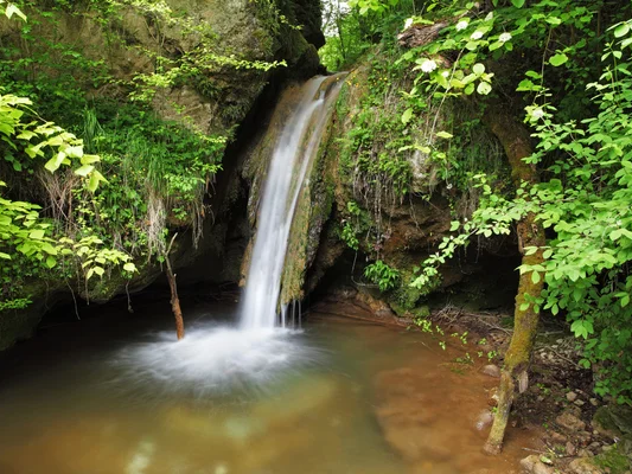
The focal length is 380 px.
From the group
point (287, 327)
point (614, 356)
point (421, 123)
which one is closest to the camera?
point (614, 356)

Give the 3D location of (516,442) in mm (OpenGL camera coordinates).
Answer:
(1817, -1869, -3517)

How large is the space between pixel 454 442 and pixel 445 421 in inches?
11.5

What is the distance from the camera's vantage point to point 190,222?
5419mm

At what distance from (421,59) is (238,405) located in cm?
379

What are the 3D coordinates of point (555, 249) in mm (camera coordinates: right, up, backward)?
(1728, -90, -2808)

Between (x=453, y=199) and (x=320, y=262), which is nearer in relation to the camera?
(x=453, y=199)

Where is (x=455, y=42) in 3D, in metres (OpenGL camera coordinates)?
(1.10, 1.54, -3.04)

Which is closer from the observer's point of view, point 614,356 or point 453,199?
point 614,356

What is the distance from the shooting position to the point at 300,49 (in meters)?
8.32

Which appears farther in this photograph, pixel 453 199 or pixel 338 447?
pixel 453 199

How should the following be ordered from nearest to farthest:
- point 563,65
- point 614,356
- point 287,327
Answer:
point 614,356 < point 563,65 < point 287,327

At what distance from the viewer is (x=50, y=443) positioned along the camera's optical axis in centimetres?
350

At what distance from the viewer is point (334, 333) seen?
6025 millimetres

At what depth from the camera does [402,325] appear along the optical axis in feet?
20.4

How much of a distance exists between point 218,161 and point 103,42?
234cm

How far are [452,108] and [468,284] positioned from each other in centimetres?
289

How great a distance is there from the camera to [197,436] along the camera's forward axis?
3.70m

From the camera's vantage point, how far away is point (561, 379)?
434 centimetres

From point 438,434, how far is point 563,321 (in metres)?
3.02

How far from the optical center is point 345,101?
6.21 m

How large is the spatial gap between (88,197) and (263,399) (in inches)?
124

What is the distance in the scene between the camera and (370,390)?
447 centimetres
